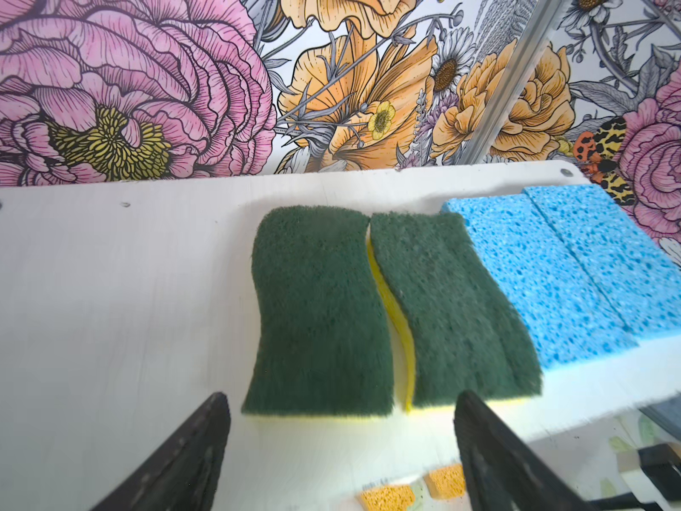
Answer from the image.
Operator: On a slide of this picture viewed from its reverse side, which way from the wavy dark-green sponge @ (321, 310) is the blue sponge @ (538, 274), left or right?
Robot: left
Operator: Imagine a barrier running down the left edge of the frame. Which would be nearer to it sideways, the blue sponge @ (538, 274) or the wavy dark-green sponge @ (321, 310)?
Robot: the wavy dark-green sponge
